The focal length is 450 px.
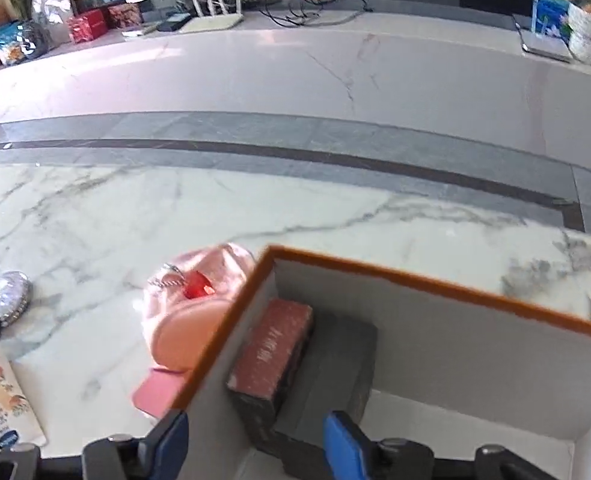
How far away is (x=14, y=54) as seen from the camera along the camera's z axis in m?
1.690

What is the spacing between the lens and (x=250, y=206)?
1.477 ft

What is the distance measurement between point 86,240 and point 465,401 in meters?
0.391

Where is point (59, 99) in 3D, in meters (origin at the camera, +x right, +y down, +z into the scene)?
(-1.030, -0.672, 1.760)

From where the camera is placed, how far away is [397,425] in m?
0.262

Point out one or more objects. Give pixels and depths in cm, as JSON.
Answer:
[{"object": "dark grey box", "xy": [335, 366], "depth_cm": 21.8}, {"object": "red box", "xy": [275, 345], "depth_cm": 21.5}, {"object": "orange box", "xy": [444, 289], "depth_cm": 20.3}]

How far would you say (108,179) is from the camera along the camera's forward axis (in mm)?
528

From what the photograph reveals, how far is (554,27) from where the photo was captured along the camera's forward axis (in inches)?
44.15

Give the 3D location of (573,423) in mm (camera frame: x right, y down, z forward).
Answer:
(175, 103, 221)

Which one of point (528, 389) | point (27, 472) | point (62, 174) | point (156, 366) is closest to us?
point (27, 472)

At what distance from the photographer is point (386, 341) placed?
242mm

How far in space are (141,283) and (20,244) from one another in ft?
0.656

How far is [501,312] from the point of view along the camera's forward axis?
196 millimetres

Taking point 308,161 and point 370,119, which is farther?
point 370,119

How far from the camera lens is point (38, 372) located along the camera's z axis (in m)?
0.320

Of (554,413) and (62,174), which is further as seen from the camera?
(62,174)

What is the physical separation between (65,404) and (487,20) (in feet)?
5.084

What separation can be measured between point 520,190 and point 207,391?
44.33 inches
